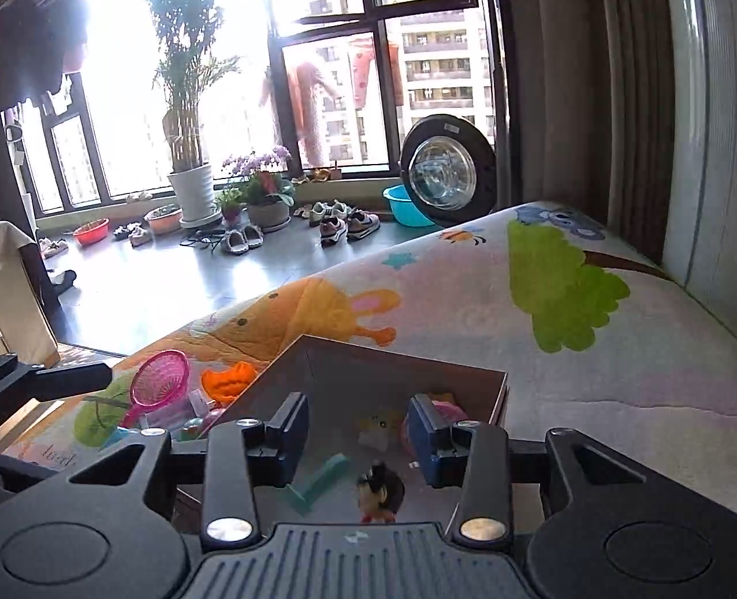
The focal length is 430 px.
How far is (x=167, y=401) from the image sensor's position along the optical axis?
0.40 meters

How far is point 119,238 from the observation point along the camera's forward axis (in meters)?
2.95

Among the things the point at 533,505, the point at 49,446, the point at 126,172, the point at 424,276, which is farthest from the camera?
the point at 126,172

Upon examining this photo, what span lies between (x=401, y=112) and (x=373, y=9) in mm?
665

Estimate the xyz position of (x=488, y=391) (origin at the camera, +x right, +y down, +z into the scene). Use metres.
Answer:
(0.095, 0.072, 0.326)

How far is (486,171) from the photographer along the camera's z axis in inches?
62.81

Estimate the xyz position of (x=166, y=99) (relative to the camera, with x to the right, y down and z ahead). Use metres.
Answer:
(-1.334, -1.339, 2.417)

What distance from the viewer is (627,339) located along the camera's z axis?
392mm

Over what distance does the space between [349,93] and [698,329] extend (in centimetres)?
253.2

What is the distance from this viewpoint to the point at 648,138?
0.54m

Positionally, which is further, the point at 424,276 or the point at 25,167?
the point at 25,167

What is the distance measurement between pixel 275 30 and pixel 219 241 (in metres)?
1.40

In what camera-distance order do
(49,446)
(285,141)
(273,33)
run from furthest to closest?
(285,141) → (273,33) → (49,446)

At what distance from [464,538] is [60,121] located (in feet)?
14.47

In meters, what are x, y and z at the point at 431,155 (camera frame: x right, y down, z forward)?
(0.265, -0.606, 1.728)

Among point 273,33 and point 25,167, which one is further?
point 25,167

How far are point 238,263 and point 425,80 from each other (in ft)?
4.88

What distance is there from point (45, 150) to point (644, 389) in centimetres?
475.2

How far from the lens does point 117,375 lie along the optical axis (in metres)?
0.49

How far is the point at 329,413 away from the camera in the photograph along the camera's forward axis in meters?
0.38

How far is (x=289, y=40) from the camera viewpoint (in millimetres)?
2329

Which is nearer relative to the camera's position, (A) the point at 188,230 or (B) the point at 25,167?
(A) the point at 188,230

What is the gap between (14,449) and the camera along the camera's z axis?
1.253 feet
